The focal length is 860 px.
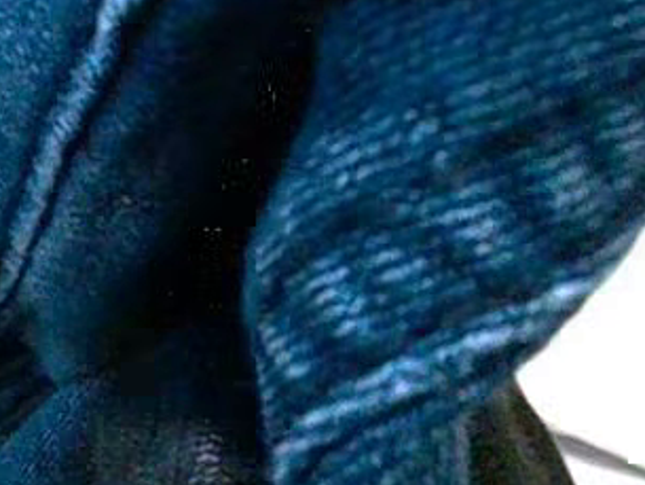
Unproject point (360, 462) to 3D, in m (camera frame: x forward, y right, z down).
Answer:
(0.056, 0.002, 0.014)

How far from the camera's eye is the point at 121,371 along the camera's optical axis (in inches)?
2.96

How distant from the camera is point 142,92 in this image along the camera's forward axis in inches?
2.30

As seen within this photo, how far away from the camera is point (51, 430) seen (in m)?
0.082

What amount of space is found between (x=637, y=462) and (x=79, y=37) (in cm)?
27.0

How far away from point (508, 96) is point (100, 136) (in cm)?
2.9

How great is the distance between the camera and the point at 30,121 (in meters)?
0.062

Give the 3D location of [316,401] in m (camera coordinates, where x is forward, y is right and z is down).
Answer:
(0.057, -0.001, 0.010)

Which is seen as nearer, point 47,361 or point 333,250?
point 333,250

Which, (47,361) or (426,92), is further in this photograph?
(47,361)

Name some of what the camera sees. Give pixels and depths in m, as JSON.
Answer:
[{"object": "jeans", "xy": [182, 73], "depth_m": 0.057}]

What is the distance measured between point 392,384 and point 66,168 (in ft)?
0.095

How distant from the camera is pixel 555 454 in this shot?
78 millimetres

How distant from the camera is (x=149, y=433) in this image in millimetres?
66

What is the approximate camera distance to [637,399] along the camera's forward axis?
0.289 metres

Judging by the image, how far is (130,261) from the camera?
70mm
